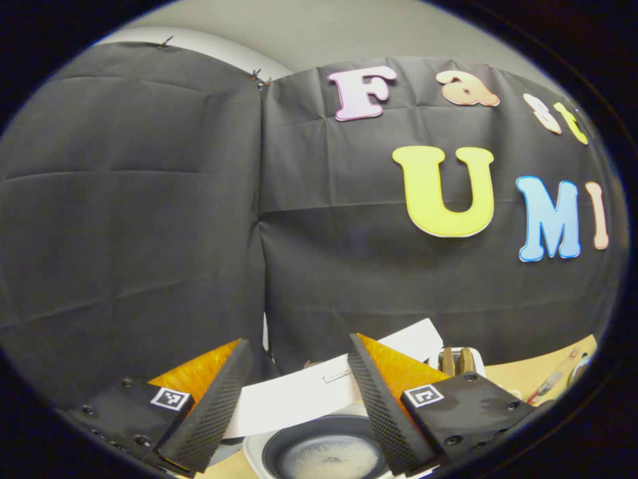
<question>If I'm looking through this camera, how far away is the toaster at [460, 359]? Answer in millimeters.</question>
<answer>362 mm</answer>
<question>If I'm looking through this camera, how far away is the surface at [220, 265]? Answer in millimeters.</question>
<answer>721 mm</answer>
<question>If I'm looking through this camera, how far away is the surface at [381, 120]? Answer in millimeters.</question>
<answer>661 mm</answer>
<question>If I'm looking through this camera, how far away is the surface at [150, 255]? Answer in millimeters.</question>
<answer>509 mm</answer>
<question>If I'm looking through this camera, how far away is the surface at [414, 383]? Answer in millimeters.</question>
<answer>78 mm</answer>
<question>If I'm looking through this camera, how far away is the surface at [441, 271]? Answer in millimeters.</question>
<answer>603 mm</answer>
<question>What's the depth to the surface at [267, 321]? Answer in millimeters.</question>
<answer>887 mm</answer>
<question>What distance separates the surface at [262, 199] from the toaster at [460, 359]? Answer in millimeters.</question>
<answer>936 mm</answer>
